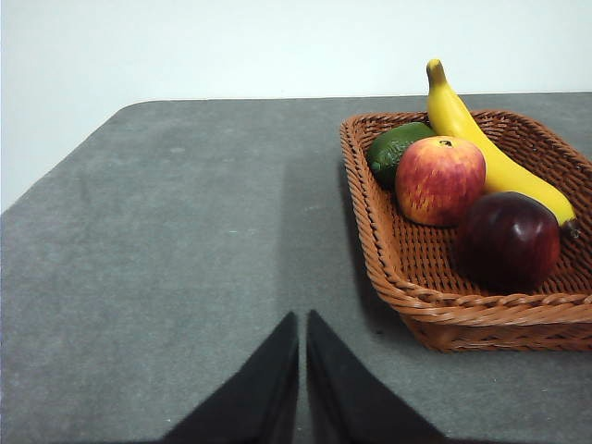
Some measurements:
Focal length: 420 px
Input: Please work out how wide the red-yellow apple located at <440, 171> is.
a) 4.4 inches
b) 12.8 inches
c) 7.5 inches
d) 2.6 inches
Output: d
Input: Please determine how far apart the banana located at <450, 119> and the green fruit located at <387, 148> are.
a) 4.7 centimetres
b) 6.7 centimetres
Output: b
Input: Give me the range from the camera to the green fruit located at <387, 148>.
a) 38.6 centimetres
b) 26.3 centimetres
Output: a
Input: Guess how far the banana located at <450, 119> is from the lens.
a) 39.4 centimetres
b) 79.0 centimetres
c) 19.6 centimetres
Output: a
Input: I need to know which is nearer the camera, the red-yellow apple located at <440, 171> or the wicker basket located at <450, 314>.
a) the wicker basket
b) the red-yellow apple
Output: a
